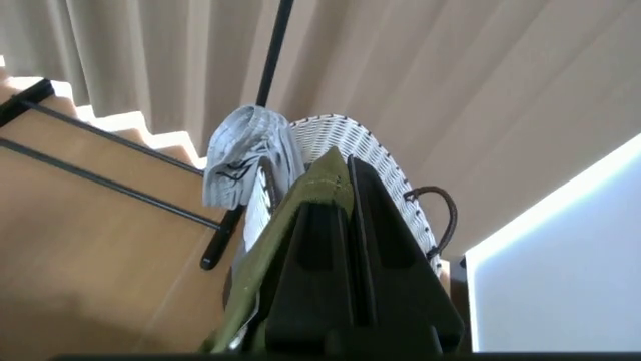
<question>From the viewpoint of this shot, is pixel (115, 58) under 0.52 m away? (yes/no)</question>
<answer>no</answer>
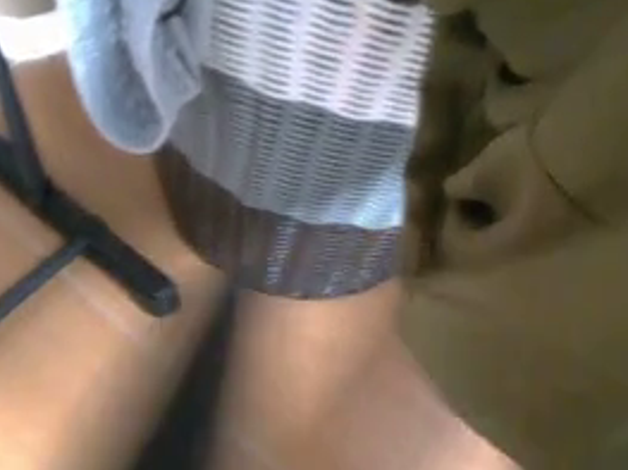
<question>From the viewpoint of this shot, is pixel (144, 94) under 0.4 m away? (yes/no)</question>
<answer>no</answer>
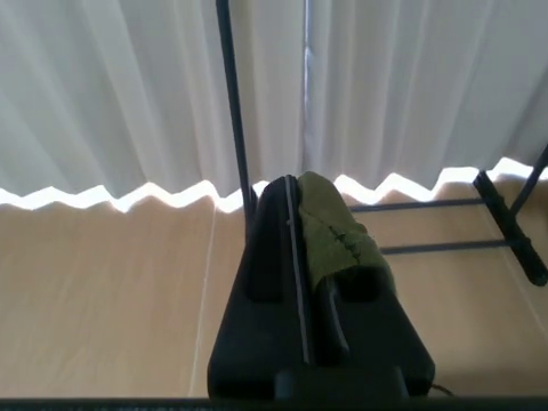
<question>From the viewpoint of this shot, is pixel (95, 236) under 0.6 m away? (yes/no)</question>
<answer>no</answer>
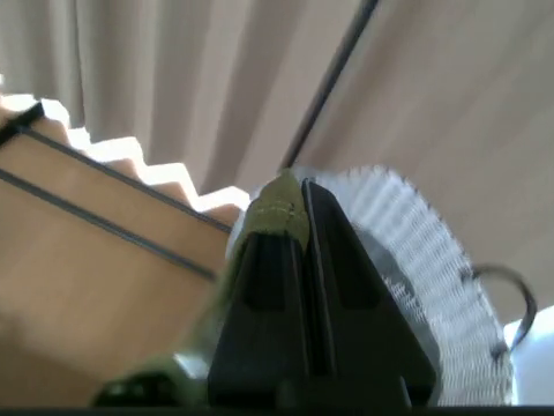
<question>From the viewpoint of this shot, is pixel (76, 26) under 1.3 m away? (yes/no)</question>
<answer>yes</answer>
